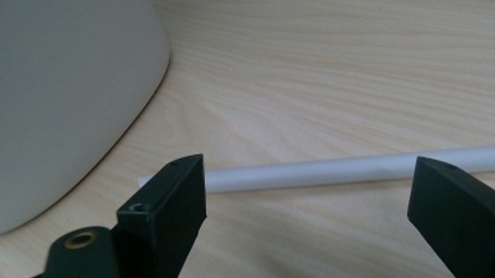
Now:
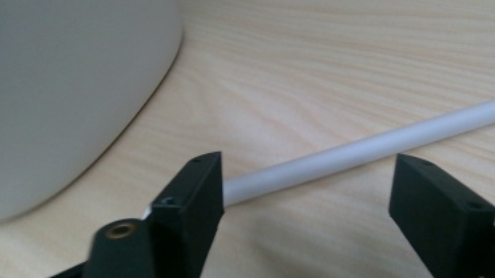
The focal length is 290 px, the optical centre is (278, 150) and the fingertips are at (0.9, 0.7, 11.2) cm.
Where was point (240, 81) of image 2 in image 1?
[219, 102]
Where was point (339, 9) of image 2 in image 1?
[319, 30]
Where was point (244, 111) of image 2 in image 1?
[221, 130]
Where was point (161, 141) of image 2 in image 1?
[143, 160]
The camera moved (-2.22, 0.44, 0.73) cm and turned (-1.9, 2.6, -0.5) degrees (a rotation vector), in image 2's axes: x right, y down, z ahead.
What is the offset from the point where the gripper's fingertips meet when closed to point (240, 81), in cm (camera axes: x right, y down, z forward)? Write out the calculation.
In image 1: (219, 102)
Lens distortion: small
Corrected for the turn = (219, 102) rotated by (1.9, -2.6, 0.5) degrees = (205, 91)
Shift in x = 205 − 240 = -35 px
Pixels from centre = 205 − 278 = -73 px
Depth = (focal length × move right − pixels from centre × move ahead) / shift = (290 × (-2.22) − (-73) × 0.73) / (-35) = (-643.8 − (-53.29)) / (-35) = -590.51 / (-35) = 16.9 cm
Right of the camera = (x − centre x) × depth / focal length = (240 − 278) × 16.9 / 290 = -2.2 cm
Down from the camera = (y − centre y) × depth / focal length = (81 − 150) × 16.9 / 290 = -4.0 cm
Offset = (right, down, depth) − fingertips = (-2.2, -4.0, 16.9) − (0.9, 0.7, 11.2) = (-3.1, -4.7, 5.7) cm
Between the fingers? no
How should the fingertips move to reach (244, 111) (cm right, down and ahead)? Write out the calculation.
In image 1: (221, 130)
Lens distortion: small
Corrected for the turn = (221, 130) rotated by (1.9, -2.6, 0.5) degrees = (207, 119)
Shift in x = 207 − 244 = -37 px
Pixels from centre = 207 − 278 = -71 px
Depth = (focal length × move right − pixels from centre × move ahead) / shift = (290 × (-2.22) − (-71) × 0.73) / (-37) = (-643.8 − (-51.83)) / (-37) = -591.97 / (-37) = 16.0 cm
Right of the camera = (x − centre x) × depth / focal length = (244 − 278) × 16.0 / 290 = -1.9 cm
Down from the camera = (y − centre y) × depth / focal length = (111 − 150) × 16.0 / 290 = -2.2 cm
Offset = (right, down, depth) − fingertips = (-1.9, -2.2, 16.0) − (0.9, 0.7, 11.2) = (-2.8, -2.9, 4.8) cm
Between the fingers? no
